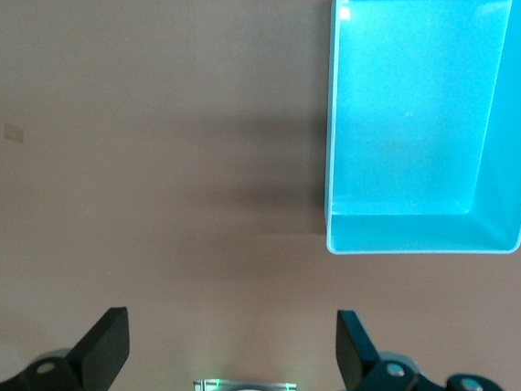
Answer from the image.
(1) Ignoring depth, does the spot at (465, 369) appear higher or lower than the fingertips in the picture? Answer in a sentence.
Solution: In the picture, the spot at (465, 369) appears lower than the fingertips.
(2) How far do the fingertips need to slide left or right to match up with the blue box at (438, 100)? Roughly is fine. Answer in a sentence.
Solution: The off-center distance of the blue box from the gripper centerline is 26 centimeters right.
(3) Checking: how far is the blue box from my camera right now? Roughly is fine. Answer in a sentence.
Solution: From where the picture was taken, the blue box is about 47 centimeters away.
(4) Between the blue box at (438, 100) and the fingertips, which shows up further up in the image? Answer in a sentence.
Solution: The blue box at (438, 100) is further up in the image.
